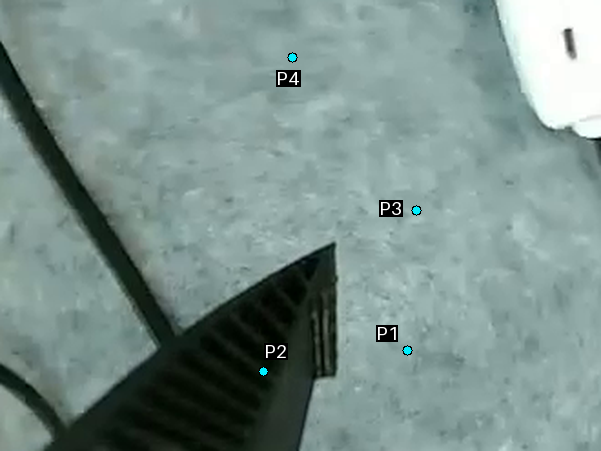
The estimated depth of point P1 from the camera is 0.201 m.
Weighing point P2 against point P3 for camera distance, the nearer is point P2.
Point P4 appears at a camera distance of 0.166 m.
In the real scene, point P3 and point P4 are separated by 0.045 m, point to point.
